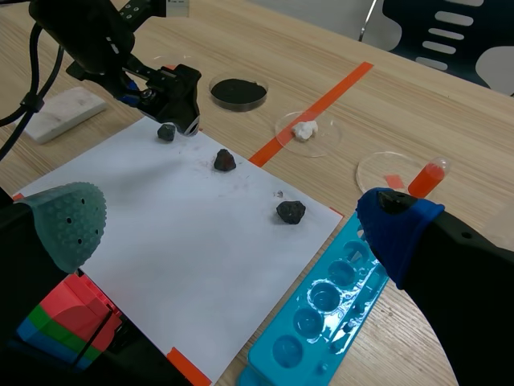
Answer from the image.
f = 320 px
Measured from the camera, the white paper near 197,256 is 30.7cm away.
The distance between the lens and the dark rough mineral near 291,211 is 32.8cm.
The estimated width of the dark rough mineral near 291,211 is 2.9cm.
